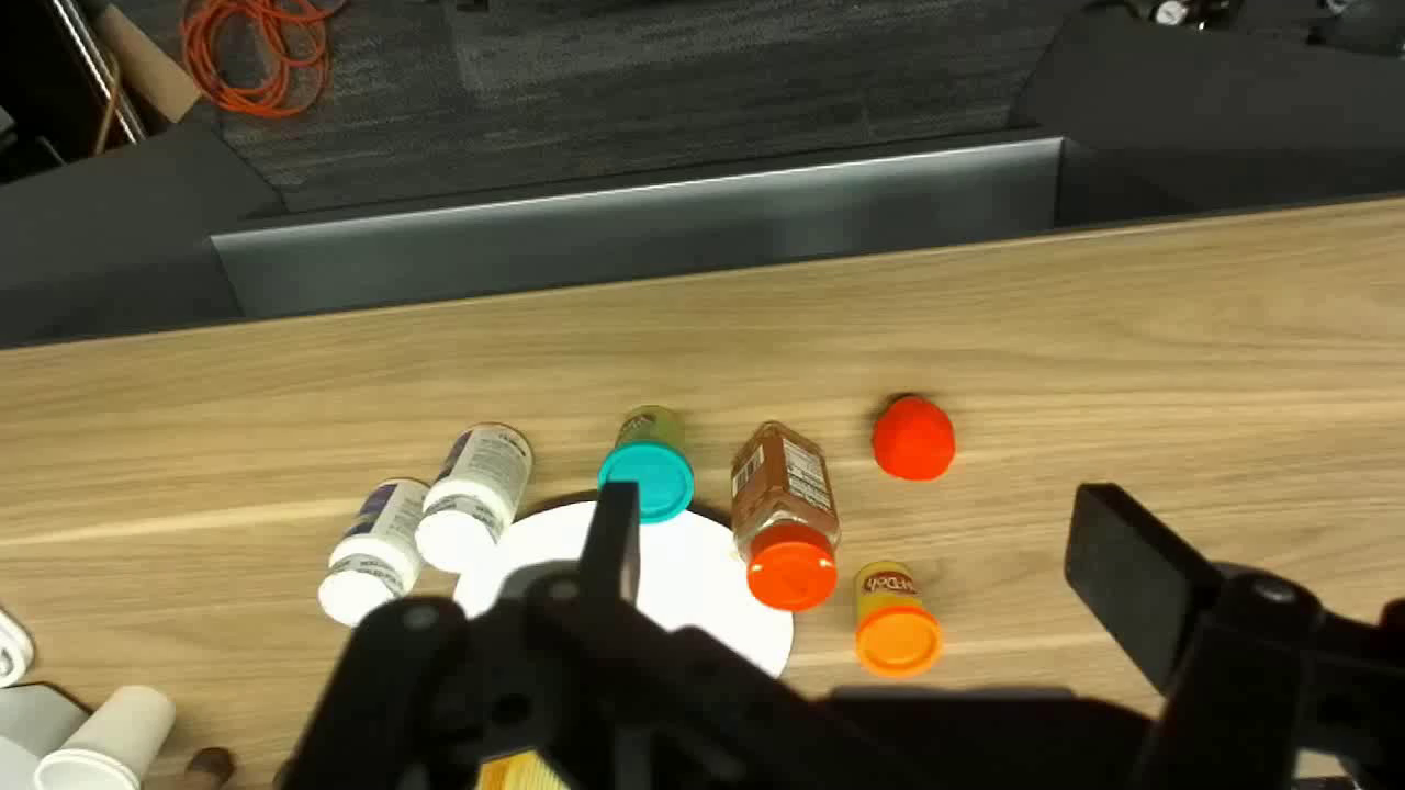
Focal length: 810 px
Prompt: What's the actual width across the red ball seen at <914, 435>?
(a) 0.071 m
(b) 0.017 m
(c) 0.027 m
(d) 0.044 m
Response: (d) 0.044 m

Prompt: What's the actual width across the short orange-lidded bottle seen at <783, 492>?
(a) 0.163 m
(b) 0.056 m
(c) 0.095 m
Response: (b) 0.056 m

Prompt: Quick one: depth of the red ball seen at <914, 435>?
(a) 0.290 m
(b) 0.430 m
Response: (b) 0.430 m

